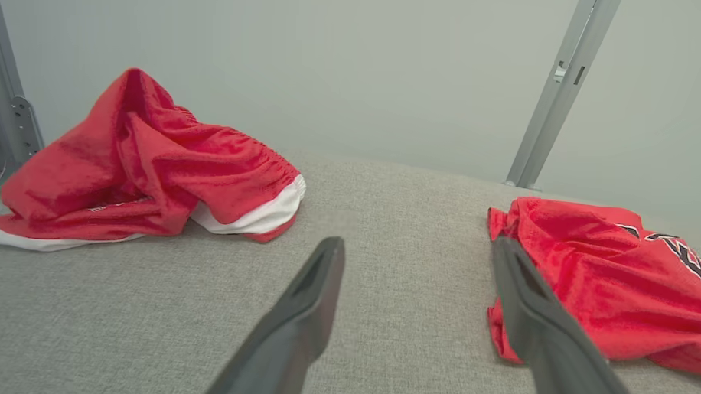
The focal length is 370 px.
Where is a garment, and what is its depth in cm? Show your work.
Position in the image: (146, 167)
Endpoints: (132, 69), (140, 235)
Apparent size = sqrt((140 - 132)**2 + (235 - 69)**2) = 166 px
Real size ~ 11.9 cm
Distance = focal length * real size / apparent size = 370 * 11.9 / 166 = 26.5 cm
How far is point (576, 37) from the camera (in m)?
0.673
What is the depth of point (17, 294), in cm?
22.2
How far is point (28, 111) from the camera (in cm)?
67.3
